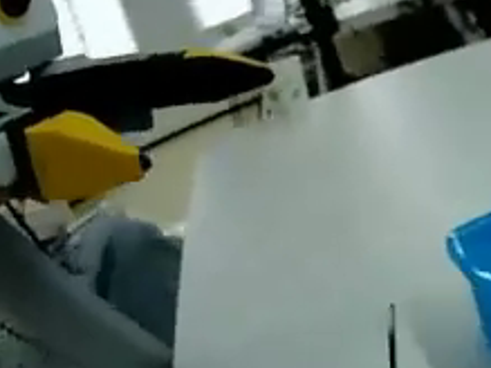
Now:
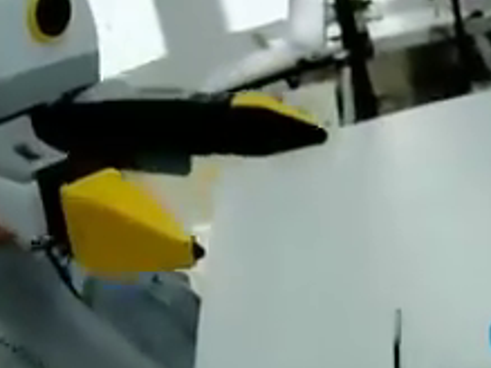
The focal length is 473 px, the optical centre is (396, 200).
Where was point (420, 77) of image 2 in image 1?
[391, 52]
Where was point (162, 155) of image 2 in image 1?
[125, 115]
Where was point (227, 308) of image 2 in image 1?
[208, 274]
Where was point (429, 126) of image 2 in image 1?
[400, 87]
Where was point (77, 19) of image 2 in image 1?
[37, 0]
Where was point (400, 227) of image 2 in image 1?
[369, 180]
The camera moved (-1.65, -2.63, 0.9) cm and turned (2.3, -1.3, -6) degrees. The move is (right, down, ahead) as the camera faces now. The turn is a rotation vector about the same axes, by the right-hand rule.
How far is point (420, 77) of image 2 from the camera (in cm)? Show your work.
In image 1: (391, 52)
Lens distortion: too large to triangulate
Estimated depth ~ 280.9 cm
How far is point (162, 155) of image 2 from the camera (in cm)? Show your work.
In image 1: (125, 115)
Lens distortion: too large to triangulate
Estimated depth ~ 21.3 cm
